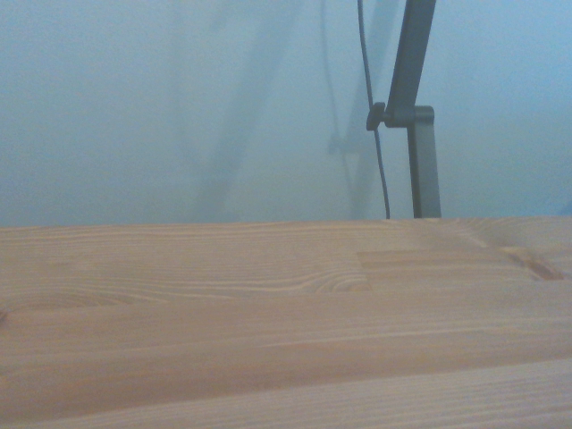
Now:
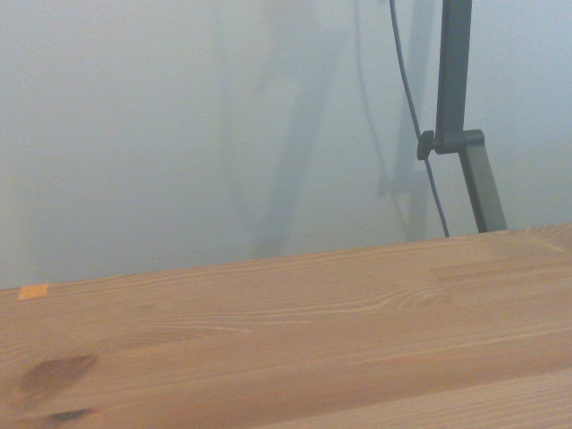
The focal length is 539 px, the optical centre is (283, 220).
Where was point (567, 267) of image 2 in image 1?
[486, 264]
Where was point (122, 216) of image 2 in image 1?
[59, 143]
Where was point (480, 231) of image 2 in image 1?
[414, 212]
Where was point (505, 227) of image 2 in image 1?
[438, 211]
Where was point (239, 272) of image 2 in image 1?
[167, 236]
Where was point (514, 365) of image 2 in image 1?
[415, 361]
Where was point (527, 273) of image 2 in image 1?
[447, 267]
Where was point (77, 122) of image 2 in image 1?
[13, 39]
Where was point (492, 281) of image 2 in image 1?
[412, 272]
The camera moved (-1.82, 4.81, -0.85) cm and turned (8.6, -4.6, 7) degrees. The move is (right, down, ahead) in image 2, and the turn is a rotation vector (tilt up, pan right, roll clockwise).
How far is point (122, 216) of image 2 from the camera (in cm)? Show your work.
Same point in image 1: (59, 143)
Lens distortion: small
Without the rotation = (59, 143) rotated by (-8.6, 4.6, -7) degrees = (107, 250)
Disparity in y = 250 - 216 = 34 px
Pixels from centre = 250 - 220 = 30 px
Depth = (focal length * move down - pixels from centre * move ahead) / disparity = (539 * 4.81 - 30 * (-0.85)) / 34 = (2592.59 - (-25.5)) / 34 = 2618.09 / 34 = 77.0 cm
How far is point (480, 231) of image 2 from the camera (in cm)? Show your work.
Same point in image 1: (414, 212)
Lens distortion: small
Without the rotation = (414, 212) rotated by (-8.6, 4.6, -7) degrees = (465, 275)
Disparity in y = 275 - 231 = 44 px
Pixels from centre = 275 - 220 = 55 px
Depth = (focal length * move down - pixels from centre * move ahead) / disparity = (539 * 4.81 - 55 * (-0.85)) / 44 = (2592.59 - (-46.75)) / 44 = 2639.34 / 44 = 60.0 cm
